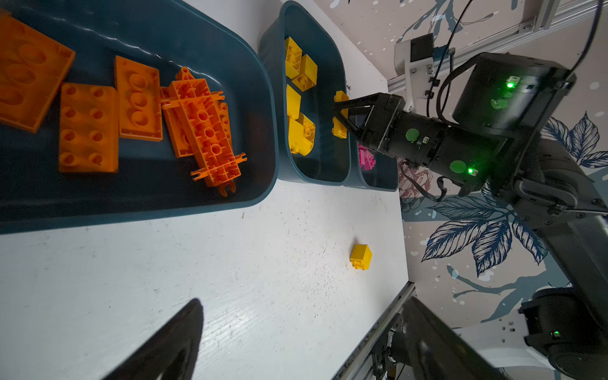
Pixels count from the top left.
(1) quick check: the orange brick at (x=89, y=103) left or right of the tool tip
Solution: Left, that's it.
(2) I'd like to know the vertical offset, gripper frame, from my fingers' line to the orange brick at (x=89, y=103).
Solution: The orange brick at (x=89, y=103) is 0.067 m up.
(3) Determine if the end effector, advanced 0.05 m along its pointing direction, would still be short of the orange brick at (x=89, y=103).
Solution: Yes
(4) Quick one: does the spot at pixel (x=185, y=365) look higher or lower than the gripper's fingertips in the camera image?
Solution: In the camera image, the spot at pixel (x=185, y=365) appears lower than the gripper's fingertips.
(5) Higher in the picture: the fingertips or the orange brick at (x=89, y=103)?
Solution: In the picture, the orange brick at (x=89, y=103) appears higher than the fingertips.
